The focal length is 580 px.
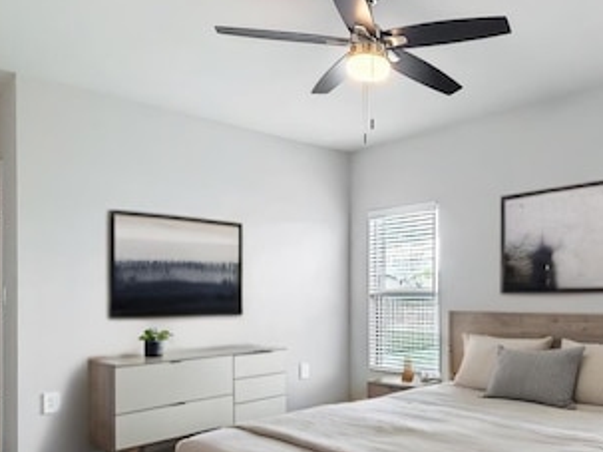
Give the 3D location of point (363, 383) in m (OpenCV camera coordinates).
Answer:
(0.62, 1.56, 5.63)

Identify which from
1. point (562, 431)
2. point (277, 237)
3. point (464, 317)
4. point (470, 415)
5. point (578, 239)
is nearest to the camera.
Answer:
point (562, 431)

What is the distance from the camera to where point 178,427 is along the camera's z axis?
14.0 feet

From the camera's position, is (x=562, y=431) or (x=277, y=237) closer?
(x=562, y=431)

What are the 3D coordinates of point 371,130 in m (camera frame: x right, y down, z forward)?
(0.64, -0.82, 5.20)

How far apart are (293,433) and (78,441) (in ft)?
7.31

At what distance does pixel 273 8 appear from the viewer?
3.14m

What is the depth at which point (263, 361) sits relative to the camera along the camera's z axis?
4.75 metres

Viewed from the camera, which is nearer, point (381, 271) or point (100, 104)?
point (100, 104)

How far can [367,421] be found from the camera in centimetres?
298

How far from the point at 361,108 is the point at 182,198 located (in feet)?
5.21

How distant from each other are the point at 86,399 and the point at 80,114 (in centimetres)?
200

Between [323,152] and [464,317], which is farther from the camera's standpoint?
[323,152]

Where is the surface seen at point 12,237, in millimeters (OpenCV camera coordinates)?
(-1842, 116, 4367)

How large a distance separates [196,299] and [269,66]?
6.61 ft

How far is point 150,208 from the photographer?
4.81 m

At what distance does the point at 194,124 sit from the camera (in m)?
5.07

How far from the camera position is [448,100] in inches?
169

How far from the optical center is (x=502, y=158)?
175 inches

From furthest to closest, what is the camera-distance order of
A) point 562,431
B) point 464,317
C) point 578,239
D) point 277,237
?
1. point 277,237
2. point 464,317
3. point 578,239
4. point 562,431

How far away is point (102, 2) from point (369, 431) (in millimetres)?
2499

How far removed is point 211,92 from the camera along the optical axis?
448cm

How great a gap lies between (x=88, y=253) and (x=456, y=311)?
2.79 metres
